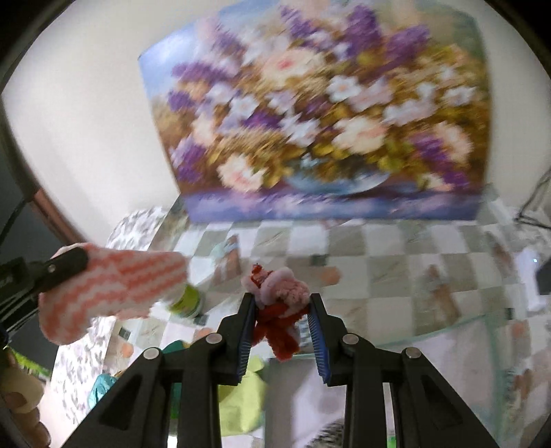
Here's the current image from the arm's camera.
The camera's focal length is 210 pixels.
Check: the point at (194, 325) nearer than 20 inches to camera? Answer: Yes.
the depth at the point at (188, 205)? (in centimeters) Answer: Somewhere near 41.3 centimeters.
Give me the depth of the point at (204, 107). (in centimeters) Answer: The depth is 27.4 centimeters.
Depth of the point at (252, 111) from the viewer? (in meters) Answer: The depth is 0.270 meters.
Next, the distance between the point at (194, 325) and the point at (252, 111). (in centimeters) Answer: approx 33.6 centimeters
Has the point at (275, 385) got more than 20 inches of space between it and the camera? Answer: No.
